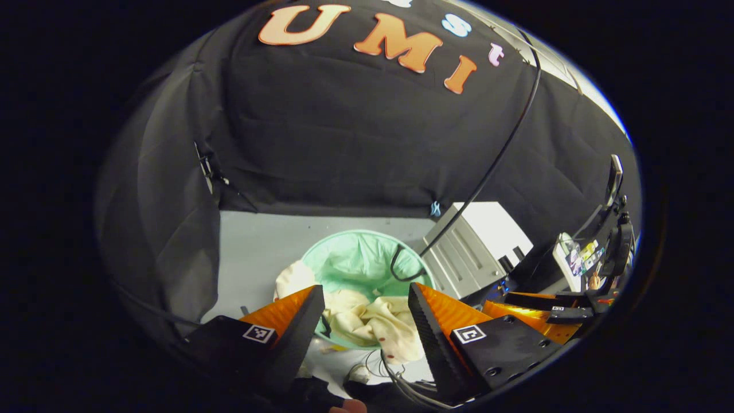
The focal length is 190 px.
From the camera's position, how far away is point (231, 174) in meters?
0.725

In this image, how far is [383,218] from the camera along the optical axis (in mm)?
1212

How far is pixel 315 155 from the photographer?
0.794 meters

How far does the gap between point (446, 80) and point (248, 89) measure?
0.855m

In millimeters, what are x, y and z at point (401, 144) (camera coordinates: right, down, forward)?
(167, -358, 831)

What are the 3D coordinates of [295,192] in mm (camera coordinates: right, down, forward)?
(-381, -102, 928)

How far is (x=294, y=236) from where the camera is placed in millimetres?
922

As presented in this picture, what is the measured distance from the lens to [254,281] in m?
0.660

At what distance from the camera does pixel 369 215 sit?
1.156 meters

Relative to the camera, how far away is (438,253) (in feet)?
2.586

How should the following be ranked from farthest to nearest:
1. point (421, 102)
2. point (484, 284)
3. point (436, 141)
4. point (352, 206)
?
point (352, 206) > point (436, 141) > point (421, 102) > point (484, 284)

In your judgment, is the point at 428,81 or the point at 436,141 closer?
the point at 428,81

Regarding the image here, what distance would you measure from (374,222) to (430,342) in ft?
3.575

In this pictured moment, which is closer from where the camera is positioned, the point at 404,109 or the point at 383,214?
the point at 404,109

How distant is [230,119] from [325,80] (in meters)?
0.445

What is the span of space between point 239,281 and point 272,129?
784mm

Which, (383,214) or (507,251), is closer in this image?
(507,251)

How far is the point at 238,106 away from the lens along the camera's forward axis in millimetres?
506

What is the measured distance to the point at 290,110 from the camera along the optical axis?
1.967 feet

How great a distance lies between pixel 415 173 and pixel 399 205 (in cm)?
27.0

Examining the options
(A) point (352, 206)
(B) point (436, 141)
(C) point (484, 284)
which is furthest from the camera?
(A) point (352, 206)

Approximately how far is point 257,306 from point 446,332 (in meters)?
0.824

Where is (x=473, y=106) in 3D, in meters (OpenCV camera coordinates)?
(0.543, -0.591, 0.680)
